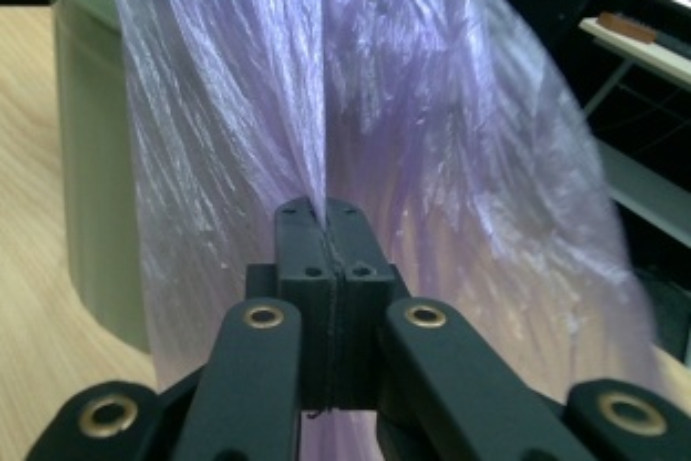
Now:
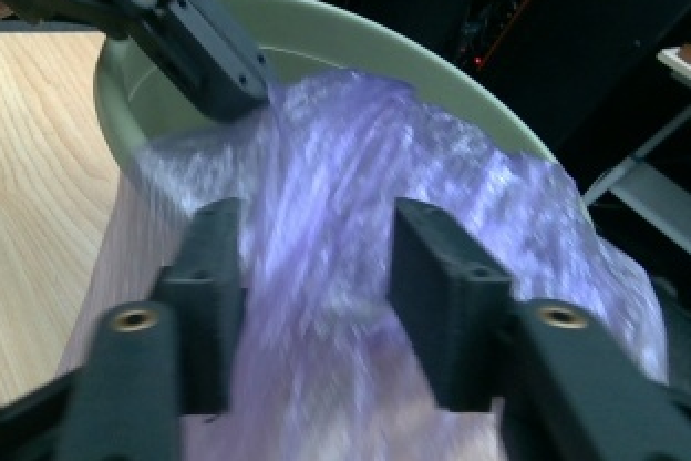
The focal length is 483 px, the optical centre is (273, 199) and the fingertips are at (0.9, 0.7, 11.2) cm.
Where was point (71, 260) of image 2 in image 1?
[22, 194]
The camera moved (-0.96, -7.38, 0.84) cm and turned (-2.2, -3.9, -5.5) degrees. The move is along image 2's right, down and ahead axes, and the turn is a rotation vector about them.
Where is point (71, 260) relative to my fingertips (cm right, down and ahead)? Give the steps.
Same point in image 1: (22, 194)
Lens distortion: small
Corrected for the turn = (22, 194) rotated by (2.2, 3.9, 5.5) degrees = (64, 154)
Parallax in y = 154 − 260 = -106 px
Pixels from centre = 154 − 199 = -45 px
Depth = (focal length × move down − pixels from centre × move ahead) ÷ parallax = (483 × (-7.38) − (-45) × 0.84) ÷ (-106) = (-3564.54 − (-37.8)) ÷ (-106) = -3526.74 ÷ (-106) = 33.3 cm
Right of the camera = (x − centre x) × depth ÷ focal length = (71 − 273) × 33.3 ÷ 483 = -13.9 cm
Down from the camera = (y − centre y) × depth ÷ focal length = (260 − 199) × 33.3 ÷ 483 = 4.2 cm
From the fingertips = (right, down, depth) − fingertips = (-13.9, 4.2, 33.3) − (0.9, 0.7, 11.2) = (-14.8, 3.5, 22.1) cm
Between the fingers? no
